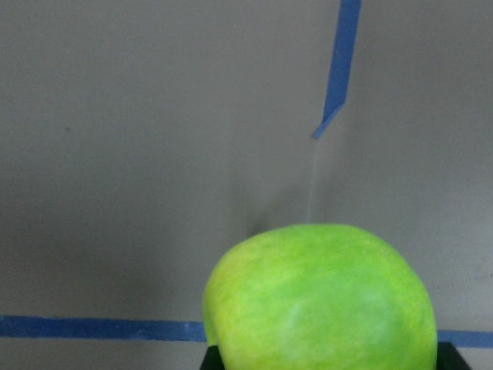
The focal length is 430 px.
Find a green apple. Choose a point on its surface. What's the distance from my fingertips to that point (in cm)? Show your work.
Where the fingertips would meet: at (328, 361), depth ≈ 16.0 cm
Green apple: at (317, 316), depth ≈ 14.8 cm
Ahead = object depth - fingertip depth = 14.8 - 16.0 = -1.2 cm
Right of the fingertips ≈ -0.5 cm
Down from the fingertips ≈ -2.0 cm
Total distance = sqrt(ahead^2 + right^2 + down^2) = sqrt((-1.2)^2 + (-0.5)^2 + (-2.0)^2) = 2.4 cm
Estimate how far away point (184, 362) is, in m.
0.210
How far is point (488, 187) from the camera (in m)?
0.232
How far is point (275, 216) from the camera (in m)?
0.209
